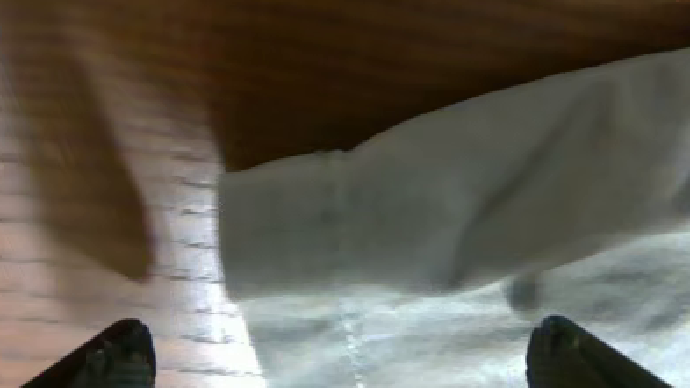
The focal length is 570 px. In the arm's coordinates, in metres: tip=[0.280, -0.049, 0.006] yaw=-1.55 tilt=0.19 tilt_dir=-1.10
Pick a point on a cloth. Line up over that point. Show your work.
Cloth: pixel (652, 195)
Where the gripper would land: (328, 303)
Gap right in the picture: about 0.060 m
Gap up in the picture: about 0.020 m
Picture right, in the arm's axes = (cos(yaw), sin(yaw)) = (cos(-1.55), sin(-1.55)) = (0.021, -1.000)
Picture up, in the arm's axes = (-sin(yaw), cos(yaw)) = (1.000, 0.021)
Move = gap right * picture right + gap up * picture up = 0.060 * (0.021, -1.000) + 0.020 * (1.000, 0.021) = (0.021, -0.060) m
Goal = tip + move = (0.280, -0.049) + (0.021, -0.060) = (0.301, -0.109) m
Distance to move = sqrt(0.021^2 + (-0.060)^2) = 0.064 m
Lined up before the move (within 0.02 m)? 0.064 >= 0.02, so no
